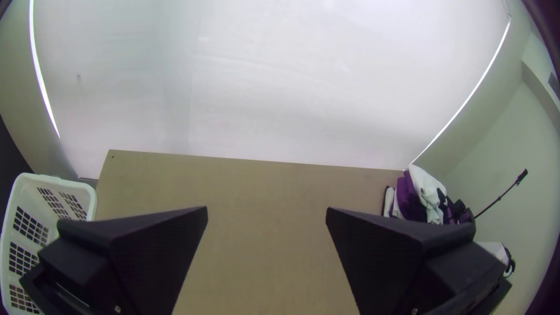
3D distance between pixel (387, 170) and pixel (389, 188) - 17.3 centimeters
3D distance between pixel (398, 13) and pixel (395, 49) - 14.0 centimeters
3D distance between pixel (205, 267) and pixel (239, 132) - 46.5 centimeters
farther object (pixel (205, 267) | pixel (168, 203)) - Pixel (168, 203)
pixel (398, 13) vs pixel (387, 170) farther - Pixel (387, 170)
